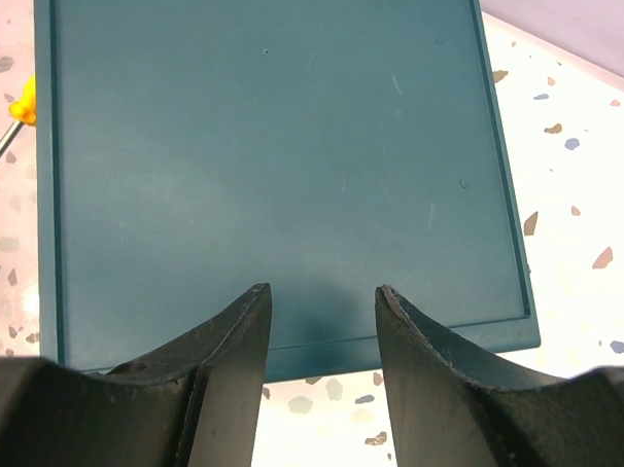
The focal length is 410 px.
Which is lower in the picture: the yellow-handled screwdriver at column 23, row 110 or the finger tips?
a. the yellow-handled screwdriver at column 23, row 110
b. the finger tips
b
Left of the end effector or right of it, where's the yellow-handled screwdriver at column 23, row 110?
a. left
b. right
a
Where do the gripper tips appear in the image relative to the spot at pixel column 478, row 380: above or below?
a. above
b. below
a
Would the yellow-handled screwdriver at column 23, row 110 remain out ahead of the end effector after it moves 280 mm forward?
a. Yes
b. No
b
